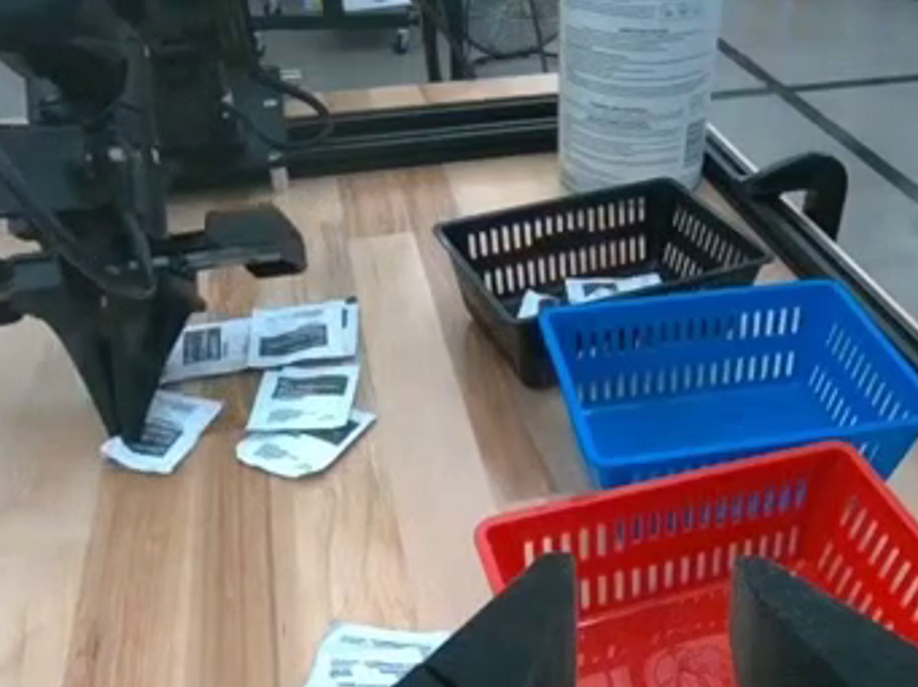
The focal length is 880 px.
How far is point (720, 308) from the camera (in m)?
0.429
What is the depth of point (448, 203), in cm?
62.2
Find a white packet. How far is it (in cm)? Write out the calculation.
Pixel: (179, 418)
Edge pixels: (128, 467), (197, 399)
Apparent size = sqrt((197 - 128)**2 + (467 - 399)**2) = 97 px
Physical size ~ 4.9 cm
Depth = focal length * physical size / apparent size = 880 * 4.9 / 97 = 44.5 cm
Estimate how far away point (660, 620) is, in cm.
34.2
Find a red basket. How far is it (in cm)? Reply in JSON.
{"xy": [795, 507], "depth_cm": 34.8}
